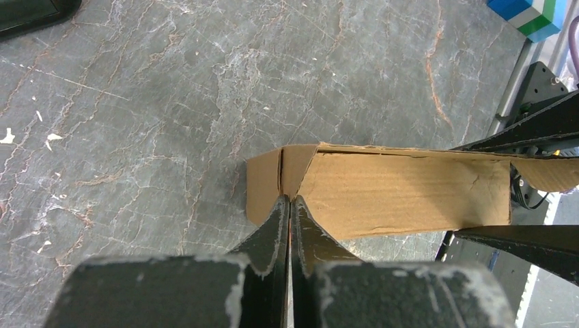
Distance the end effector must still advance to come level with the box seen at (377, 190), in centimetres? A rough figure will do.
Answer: 2cm along the approach axis.
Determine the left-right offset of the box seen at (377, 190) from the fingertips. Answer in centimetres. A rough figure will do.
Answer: About 5cm to the right.
